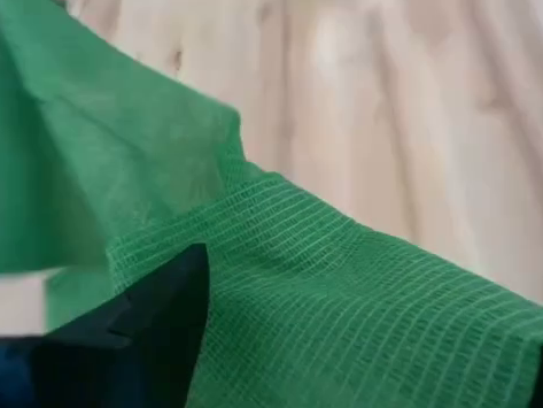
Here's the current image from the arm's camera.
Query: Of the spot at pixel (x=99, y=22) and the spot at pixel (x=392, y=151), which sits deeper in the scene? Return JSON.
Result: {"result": "spot at pixel (x=99, y=22)"}
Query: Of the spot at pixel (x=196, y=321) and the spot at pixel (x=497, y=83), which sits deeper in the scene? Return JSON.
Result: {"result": "spot at pixel (x=497, y=83)"}
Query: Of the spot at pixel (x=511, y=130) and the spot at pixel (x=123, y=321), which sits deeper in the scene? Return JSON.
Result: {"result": "spot at pixel (x=511, y=130)"}
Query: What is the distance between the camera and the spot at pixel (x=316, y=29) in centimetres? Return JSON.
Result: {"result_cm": 43.9}
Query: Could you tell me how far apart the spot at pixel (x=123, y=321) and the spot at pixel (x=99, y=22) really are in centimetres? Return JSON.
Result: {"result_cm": 53.0}
